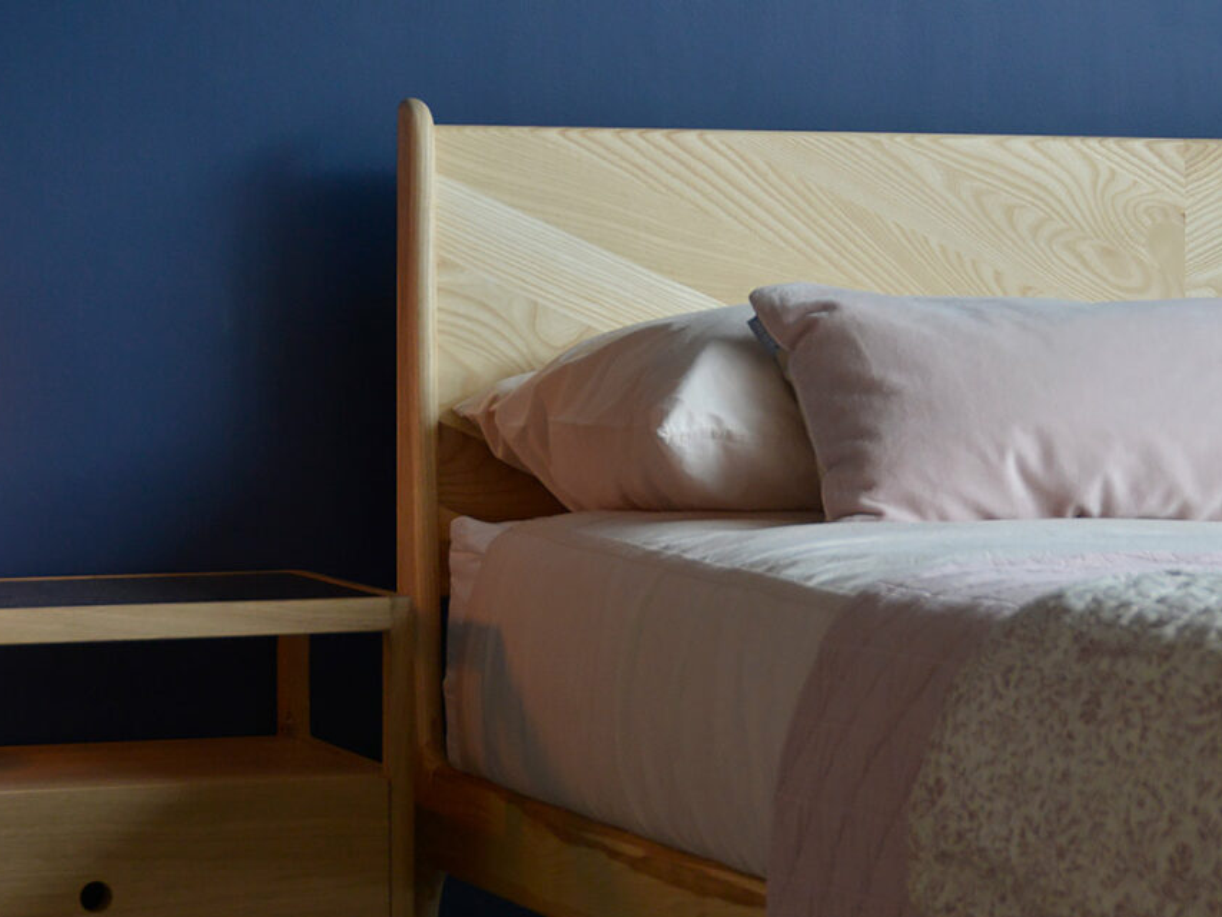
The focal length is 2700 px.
Prompt: Tell me the distance from the viewpoint to the point at (937,375). (in metres) Roughly is fine. Tell me briefly.
Response: Estimated at 2.1 meters.

Prompt: Please tell me the depth of the headboard post at pixel (418,428) as seen from the camera. (in metres) Roughly is fine. Tell me briefly.
Response: Close to 2.4 meters.

Prompt: How far is the pink pillow at pixel (1055,409) from the open shelf at pixel (49,768)? (in metres) Roughly is fine. Tell me briefly.
Response: Best guess: 0.9 meters.

Prompt: distance from camera to the open shelf at pixel (49,768)? (in metres) Roughly is fine. Tell me briefly.
Response: Approximately 2.3 meters.

Prompt: From the camera, how far is the pink pillow at pixel (1055,409)? (in metres) Roughly is fine. Tell me briefly.
Response: 2.1 meters from the camera.

Prompt: Depth to the point at (192,437), please. (in metres) Roughly is fine. Tell me briefly.
Response: Approximately 2.5 meters.

